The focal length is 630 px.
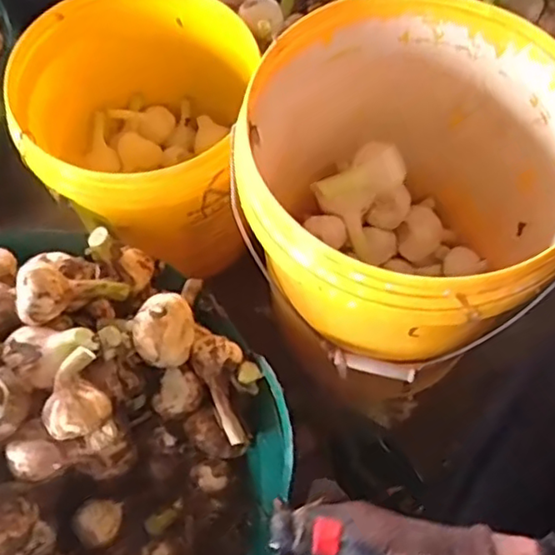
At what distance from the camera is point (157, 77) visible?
813 millimetres

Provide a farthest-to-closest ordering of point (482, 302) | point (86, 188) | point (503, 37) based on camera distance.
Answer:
point (86, 188) → point (503, 37) → point (482, 302)

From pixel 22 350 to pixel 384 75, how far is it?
447 mm

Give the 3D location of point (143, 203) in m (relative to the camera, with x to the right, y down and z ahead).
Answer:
(-0.133, -0.073, 0.639)

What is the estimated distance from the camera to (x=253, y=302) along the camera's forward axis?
840 millimetres

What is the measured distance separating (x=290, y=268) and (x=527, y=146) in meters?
0.293

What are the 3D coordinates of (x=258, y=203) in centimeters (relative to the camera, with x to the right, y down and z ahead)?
(-1.4, -5.7, 49.7)

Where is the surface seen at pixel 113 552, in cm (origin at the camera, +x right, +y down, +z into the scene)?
(-15.1, 25.4, 57.6)

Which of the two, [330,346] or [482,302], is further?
[330,346]

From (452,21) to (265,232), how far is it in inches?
11.21

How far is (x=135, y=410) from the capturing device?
1.906ft

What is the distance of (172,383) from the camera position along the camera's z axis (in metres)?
0.582

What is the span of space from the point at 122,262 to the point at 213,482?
230 millimetres

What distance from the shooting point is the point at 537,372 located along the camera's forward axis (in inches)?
21.71

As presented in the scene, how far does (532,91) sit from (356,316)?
0.949ft

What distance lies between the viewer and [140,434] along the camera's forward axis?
1.988 feet

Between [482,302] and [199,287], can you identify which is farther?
[199,287]

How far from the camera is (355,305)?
480mm

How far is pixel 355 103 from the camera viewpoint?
2.277 feet

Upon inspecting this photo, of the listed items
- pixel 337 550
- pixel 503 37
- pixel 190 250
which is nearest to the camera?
pixel 337 550

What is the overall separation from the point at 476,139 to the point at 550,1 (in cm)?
27.2

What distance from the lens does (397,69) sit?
66.1 cm

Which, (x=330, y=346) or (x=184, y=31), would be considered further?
(x=184, y=31)
